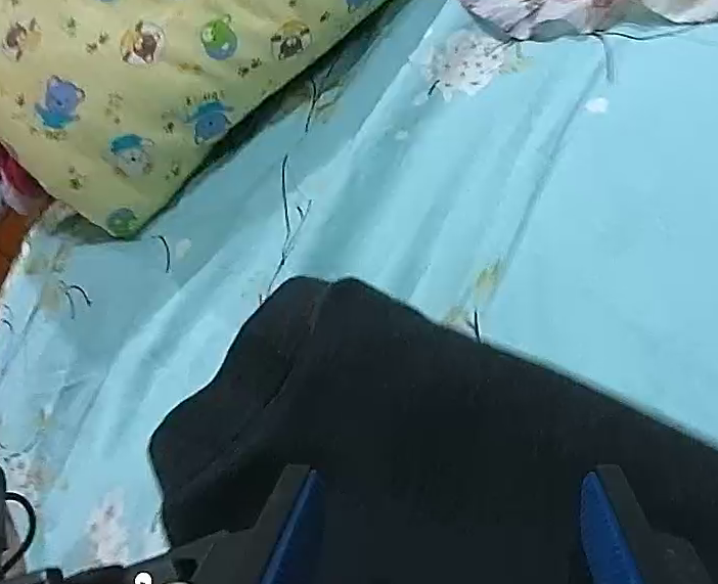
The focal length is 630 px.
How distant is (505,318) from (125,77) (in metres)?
0.295

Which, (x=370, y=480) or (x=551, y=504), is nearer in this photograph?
(x=551, y=504)

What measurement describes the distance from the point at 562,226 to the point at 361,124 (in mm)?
179

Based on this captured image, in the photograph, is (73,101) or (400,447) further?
(73,101)

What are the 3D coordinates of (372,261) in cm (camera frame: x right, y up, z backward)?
(0.7, 1.5, -31.1)

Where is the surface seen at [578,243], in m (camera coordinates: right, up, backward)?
(0.086, 0.019, -0.237)

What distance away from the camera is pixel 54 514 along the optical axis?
1.241 ft

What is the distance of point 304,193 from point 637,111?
206mm

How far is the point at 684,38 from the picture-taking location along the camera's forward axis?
0.258 meters

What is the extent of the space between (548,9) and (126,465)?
36.3 cm

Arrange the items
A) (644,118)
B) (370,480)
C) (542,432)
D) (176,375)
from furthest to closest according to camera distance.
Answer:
(176,375)
(644,118)
(370,480)
(542,432)

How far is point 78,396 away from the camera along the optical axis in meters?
0.402

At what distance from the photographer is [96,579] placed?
178mm

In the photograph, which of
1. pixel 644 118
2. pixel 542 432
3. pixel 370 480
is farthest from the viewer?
pixel 644 118

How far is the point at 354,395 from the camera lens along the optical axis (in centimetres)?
22.2

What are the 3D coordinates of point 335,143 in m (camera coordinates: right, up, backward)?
(-0.016, 0.094, -0.393)

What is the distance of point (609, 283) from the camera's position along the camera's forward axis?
0.713 feet

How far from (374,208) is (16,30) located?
0.288 m

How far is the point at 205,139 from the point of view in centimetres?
42.7

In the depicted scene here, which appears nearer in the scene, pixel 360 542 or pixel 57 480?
pixel 360 542

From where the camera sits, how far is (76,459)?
38.6 cm

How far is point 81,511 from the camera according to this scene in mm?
360

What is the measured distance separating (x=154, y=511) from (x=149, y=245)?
0.194 m
